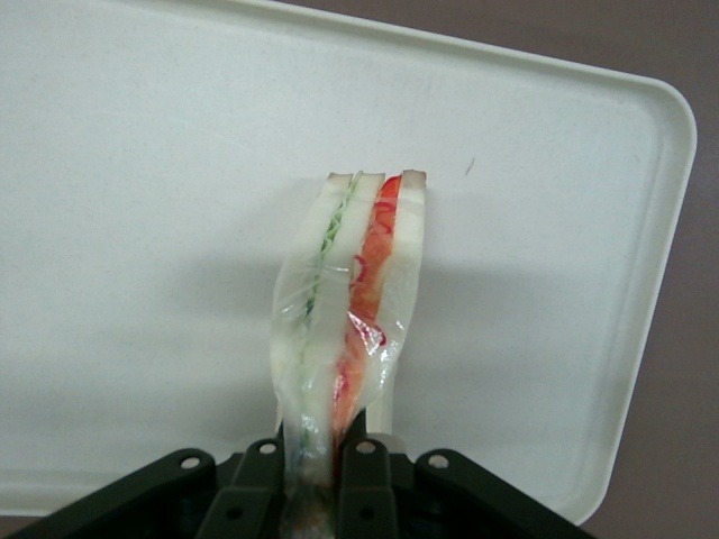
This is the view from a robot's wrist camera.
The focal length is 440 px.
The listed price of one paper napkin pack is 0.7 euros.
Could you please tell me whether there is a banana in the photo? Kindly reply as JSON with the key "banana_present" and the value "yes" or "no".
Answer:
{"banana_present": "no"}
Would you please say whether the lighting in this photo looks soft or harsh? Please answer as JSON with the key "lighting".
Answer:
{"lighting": "soft"}
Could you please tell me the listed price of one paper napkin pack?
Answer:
The listed price of one paper napkin pack is 0.7 euros.
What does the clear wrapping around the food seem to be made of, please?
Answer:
Thin transparent plastic
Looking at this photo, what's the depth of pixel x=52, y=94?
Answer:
198 millimeters
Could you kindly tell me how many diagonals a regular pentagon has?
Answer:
A regular pentagon has five diagonals.
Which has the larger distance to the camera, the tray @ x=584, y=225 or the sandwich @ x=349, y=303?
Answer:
The tray
